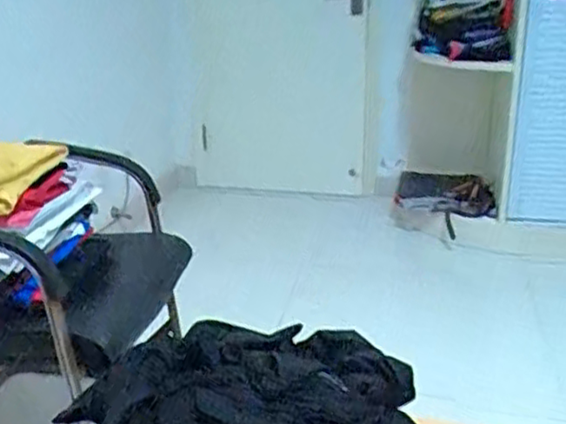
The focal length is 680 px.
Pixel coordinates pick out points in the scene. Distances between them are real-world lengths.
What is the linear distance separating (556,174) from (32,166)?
1873mm

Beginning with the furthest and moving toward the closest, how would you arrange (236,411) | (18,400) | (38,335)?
(18,400) → (38,335) → (236,411)

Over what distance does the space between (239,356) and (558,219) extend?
1.943 metres

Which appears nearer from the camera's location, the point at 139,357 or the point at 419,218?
the point at 139,357

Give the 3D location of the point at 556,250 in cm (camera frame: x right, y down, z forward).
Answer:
(97.9, 13.9, 250.0)

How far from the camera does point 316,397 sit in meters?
0.746

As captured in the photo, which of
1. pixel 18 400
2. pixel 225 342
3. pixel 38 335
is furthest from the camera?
pixel 18 400

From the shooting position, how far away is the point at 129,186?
2492 mm

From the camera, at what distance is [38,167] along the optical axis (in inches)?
54.44

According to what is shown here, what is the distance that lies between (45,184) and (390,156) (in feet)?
5.724

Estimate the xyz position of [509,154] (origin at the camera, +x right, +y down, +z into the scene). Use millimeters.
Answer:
(812, -208, 2500)

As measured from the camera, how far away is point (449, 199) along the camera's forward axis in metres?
2.598

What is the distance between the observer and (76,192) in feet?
4.707

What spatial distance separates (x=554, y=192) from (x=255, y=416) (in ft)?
6.457

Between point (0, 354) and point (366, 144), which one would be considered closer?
point (0, 354)

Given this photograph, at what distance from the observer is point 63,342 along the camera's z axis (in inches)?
46.43

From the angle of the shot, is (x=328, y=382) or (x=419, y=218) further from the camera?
(x=419, y=218)

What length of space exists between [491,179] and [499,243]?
475mm

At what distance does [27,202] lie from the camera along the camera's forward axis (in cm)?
134.0

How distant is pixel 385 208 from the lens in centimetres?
296.3

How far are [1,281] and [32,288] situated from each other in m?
0.066

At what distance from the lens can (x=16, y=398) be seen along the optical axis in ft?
5.673

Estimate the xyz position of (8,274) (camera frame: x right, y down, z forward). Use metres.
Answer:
(-0.516, 0.117, 1.258)
